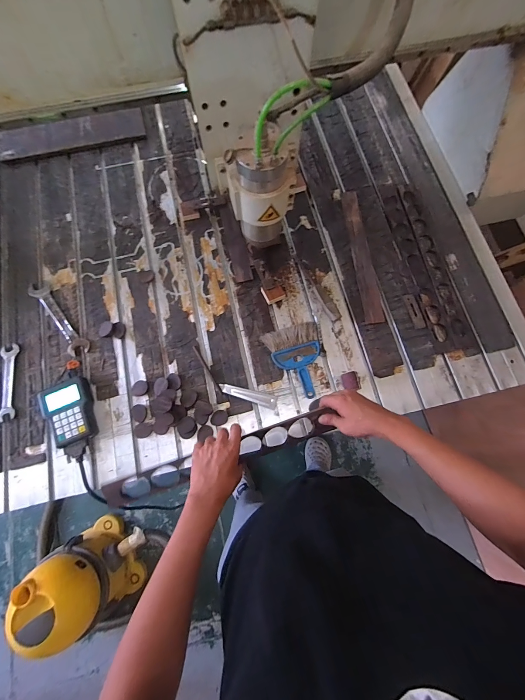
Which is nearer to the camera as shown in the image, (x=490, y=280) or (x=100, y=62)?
(x=100, y=62)

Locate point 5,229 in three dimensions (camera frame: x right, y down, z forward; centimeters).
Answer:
(-74.8, -35.1, 86.4)

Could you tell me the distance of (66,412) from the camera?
2.277 ft

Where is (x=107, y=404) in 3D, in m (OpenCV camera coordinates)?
(-0.385, 0.135, 0.734)

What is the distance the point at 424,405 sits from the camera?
2.400ft

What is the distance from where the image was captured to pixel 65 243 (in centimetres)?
85.6

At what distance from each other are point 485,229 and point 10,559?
2.929 metres

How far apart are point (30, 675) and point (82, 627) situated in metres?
0.546

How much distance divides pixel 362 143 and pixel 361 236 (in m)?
0.356

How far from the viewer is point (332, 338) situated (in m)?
0.778

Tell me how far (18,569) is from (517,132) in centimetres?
236.5

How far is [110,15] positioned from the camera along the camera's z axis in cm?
46.1

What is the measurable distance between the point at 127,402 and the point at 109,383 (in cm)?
6.7

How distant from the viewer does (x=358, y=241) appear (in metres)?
0.836

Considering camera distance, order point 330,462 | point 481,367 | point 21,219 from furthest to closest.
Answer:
point 330,462, point 21,219, point 481,367

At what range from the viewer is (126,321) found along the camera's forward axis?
789mm

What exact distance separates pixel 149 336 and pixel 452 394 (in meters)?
0.784

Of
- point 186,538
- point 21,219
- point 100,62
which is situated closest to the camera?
point 186,538

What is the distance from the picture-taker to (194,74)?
46.4 cm

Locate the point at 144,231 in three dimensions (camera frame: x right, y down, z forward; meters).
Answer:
(-0.345, -0.346, 0.866)

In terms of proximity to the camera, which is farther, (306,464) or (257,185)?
(306,464)

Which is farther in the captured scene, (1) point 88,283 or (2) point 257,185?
(1) point 88,283

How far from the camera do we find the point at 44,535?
1296 mm
